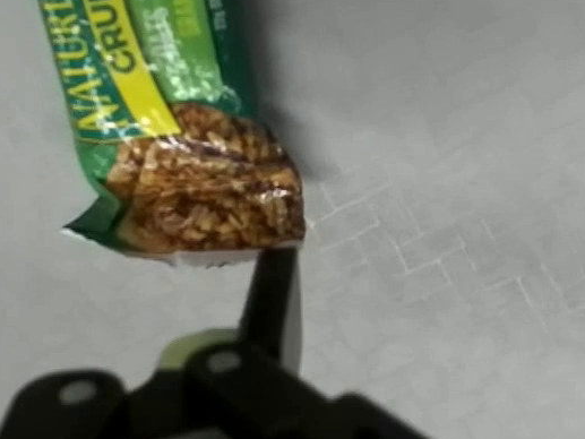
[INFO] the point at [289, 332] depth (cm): 14
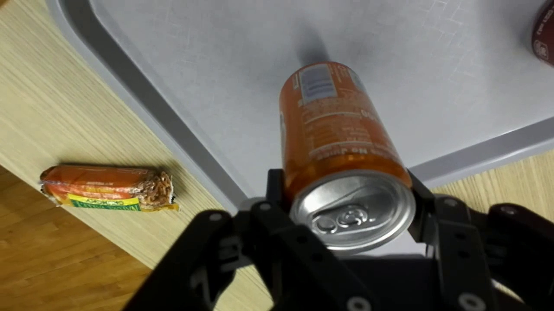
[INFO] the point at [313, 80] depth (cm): 17
